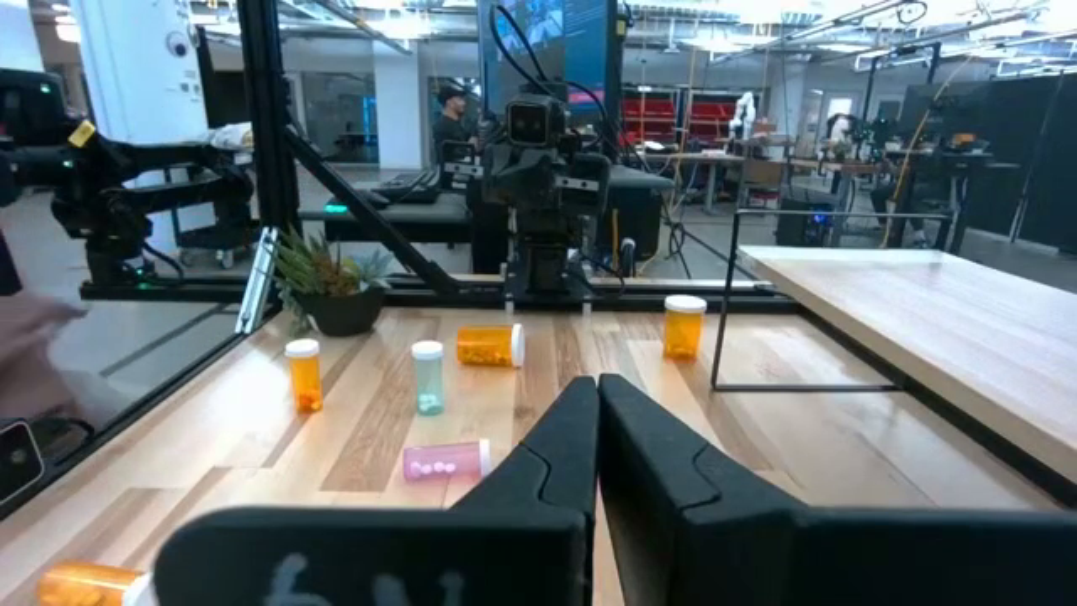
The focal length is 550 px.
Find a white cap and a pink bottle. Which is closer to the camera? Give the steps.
White cap: pixel (424, 352), depth: about 50.5 cm
Pink bottle: pixel (450, 460), depth: about 42.7 cm
Compare the depths: 42.7 < 50.5
Closer: pink bottle
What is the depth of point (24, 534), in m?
0.355
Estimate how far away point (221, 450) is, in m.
0.452
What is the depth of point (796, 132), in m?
4.254
